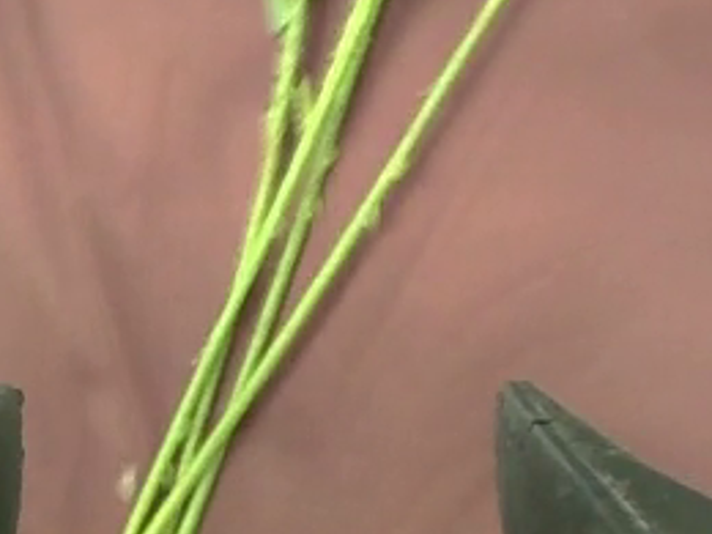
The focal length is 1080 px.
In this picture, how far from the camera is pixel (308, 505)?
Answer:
Approx. 36.7cm
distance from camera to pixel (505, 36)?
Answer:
Approx. 34.8cm
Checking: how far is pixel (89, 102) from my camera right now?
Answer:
Approx. 39.1cm
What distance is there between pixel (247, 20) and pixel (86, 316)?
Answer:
Approx. 12.2cm
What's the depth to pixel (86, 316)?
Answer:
Approx. 39.1cm
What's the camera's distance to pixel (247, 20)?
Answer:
Approx. 37.2cm
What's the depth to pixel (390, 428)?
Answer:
Approx. 35.9cm
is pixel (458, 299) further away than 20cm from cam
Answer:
Yep
